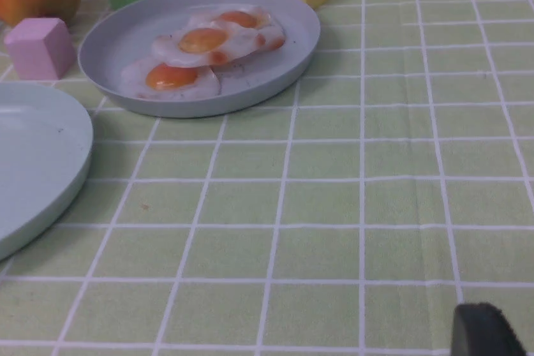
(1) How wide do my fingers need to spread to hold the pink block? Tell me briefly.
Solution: Close to 5 cm.
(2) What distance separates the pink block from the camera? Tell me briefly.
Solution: Looks like 43 cm.
